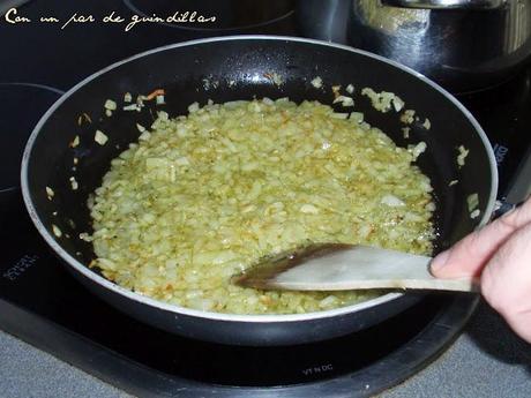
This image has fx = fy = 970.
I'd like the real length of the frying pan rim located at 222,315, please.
Roughly 225 millimetres

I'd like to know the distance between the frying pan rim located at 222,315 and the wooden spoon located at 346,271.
Roughly 63 millimetres

